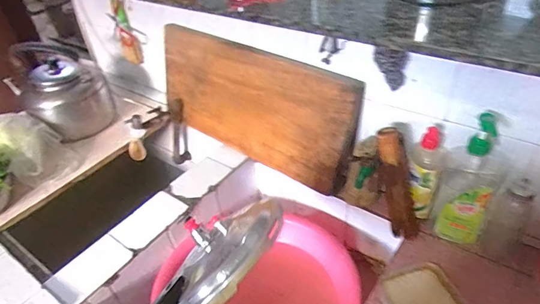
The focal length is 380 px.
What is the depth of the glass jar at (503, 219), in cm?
69.3
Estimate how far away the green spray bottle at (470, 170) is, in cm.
69.9
